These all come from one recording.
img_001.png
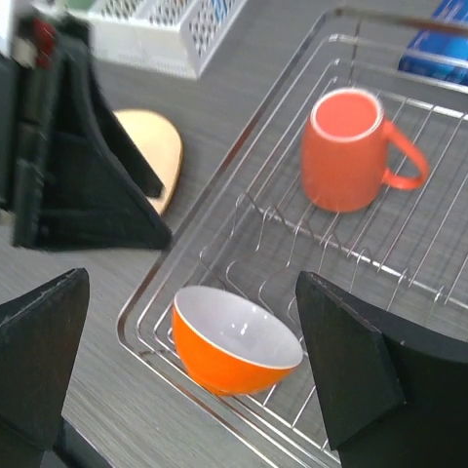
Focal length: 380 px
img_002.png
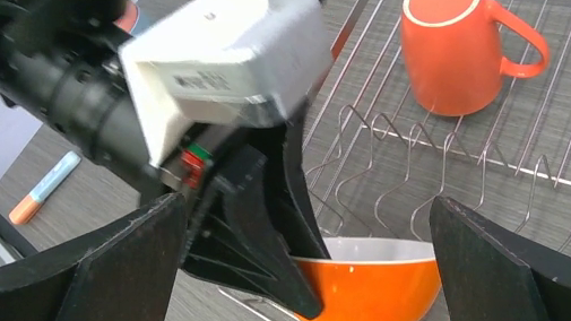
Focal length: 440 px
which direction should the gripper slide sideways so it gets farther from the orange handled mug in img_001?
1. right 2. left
2. left
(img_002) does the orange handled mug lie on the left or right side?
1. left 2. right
2. right
